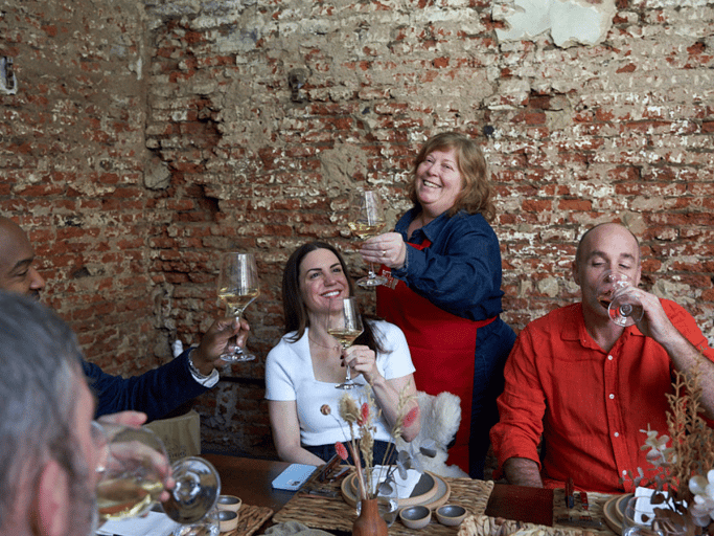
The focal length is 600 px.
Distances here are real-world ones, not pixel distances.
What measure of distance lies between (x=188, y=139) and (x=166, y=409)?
216 centimetres

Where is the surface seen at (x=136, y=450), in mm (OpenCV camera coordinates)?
(-270, 223, 736)

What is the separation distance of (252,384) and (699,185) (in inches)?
105

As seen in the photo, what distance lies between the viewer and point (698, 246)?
280 centimetres

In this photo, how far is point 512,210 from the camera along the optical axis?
3.11 metres

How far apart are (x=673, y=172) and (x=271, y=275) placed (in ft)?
7.30

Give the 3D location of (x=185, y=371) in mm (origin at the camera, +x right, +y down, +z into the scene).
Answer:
(-565, 340, 1982)

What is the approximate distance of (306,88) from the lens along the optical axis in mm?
3426

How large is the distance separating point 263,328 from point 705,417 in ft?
7.93

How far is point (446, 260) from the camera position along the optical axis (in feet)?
7.64

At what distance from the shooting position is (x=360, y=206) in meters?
2.09

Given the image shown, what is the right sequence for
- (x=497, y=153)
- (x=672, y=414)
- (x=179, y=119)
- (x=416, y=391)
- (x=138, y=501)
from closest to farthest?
(x=138, y=501), (x=672, y=414), (x=416, y=391), (x=497, y=153), (x=179, y=119)

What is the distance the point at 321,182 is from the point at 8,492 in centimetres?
301

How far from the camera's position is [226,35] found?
3.57 meters

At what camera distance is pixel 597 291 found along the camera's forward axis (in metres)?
1.87

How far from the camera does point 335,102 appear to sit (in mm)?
3384

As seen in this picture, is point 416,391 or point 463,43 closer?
point 416,391

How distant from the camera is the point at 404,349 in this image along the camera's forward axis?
2.45 metres

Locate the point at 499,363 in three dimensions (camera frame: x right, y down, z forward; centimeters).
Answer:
(63, 42, 263)

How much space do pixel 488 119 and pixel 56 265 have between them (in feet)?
8.06

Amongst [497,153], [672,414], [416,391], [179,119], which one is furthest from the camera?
[179,119]

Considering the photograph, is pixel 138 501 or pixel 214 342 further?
pixel 214 342

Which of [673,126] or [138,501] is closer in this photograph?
[138,501]
